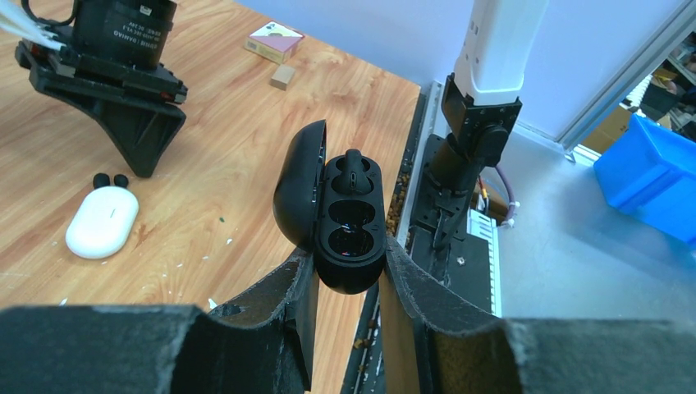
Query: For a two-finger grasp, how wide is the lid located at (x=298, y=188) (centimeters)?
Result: roughly 1.3 cm
